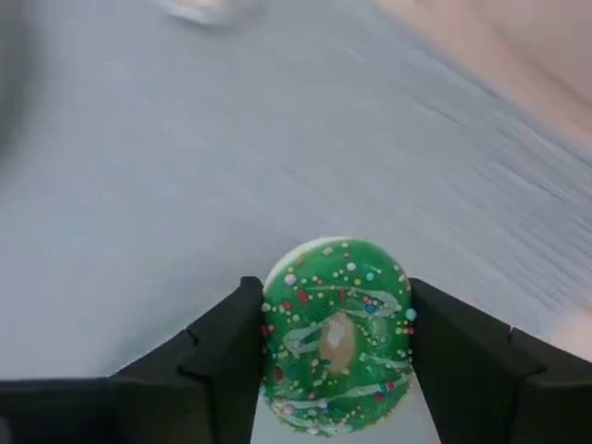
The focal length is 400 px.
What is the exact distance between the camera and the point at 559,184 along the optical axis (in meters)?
0.187

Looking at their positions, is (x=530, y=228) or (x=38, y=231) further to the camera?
(x=38, y=231)

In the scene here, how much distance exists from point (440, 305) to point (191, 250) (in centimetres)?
16.6

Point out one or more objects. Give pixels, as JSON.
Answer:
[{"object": "small green-iced ring donut", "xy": [334, 338]}]

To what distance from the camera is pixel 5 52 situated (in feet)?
0.811

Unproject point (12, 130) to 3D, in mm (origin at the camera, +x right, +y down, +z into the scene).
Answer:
(-178, -58, 249)

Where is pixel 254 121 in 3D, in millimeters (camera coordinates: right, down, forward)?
(-23, -55, 219)

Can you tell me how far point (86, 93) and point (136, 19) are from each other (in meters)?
0.054

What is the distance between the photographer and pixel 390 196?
0.203 meters

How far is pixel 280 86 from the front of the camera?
0.710 ft

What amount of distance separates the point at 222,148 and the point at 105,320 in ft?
0.406

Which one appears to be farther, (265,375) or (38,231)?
(38,231)

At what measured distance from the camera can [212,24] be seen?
0.741 ft

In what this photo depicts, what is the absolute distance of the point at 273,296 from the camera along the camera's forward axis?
3.64 inches

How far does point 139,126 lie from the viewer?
23.4cm

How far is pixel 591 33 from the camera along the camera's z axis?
0.185 m

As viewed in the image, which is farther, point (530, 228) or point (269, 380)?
point (530, 228)

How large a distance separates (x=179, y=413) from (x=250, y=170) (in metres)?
0.179
